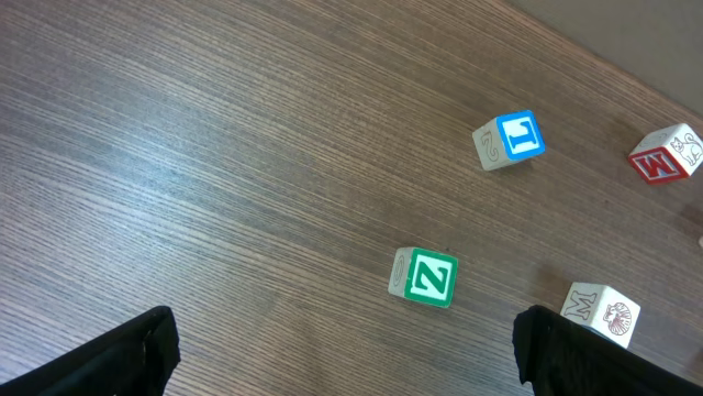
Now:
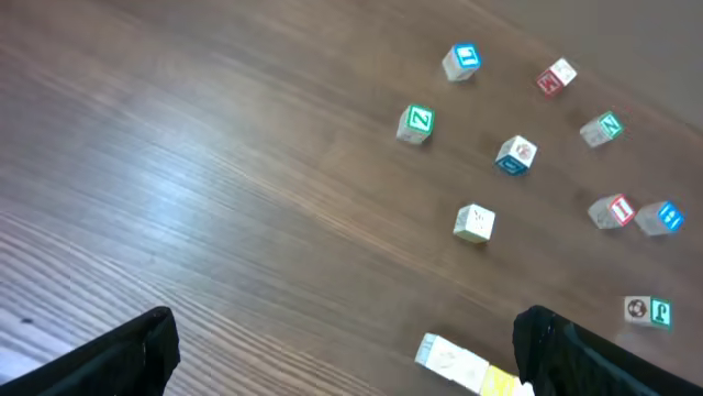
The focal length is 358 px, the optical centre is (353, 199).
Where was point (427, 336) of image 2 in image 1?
out of view
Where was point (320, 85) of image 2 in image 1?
[246, 194]
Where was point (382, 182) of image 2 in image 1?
[357, 375]
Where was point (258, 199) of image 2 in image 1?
out of view
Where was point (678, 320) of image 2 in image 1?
out of view
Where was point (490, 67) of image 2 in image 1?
[548, 130]
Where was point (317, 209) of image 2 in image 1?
out of view
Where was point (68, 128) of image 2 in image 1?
out of view
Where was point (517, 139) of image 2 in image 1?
[601, 286]
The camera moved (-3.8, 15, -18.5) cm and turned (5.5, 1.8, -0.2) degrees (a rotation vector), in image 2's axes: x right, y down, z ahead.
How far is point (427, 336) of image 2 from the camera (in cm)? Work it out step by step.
In image 1: out of view, so can't triangulate
Depth by eye ≈ 34.9 cm
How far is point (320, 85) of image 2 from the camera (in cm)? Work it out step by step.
In image 1: (246, 194)
Lens distortion: small
Without the rotation = (246, 194) rotated by (-5.5, -1.8, 0.2) degrees = (233, 228)
Disparity in y = 228 − 85 = 143 px
Pixels from centre = 228 − 199 = 29 px
Depth = (focal length × move down − pixels from centre × move ahead) ÷ disparity = (358 × 15 − 29 × (-18.5)) ÷ 143 = (5370 − (-536.5)) ÷ 143 = 5906.5 ÷ 143 = 41.3 cm
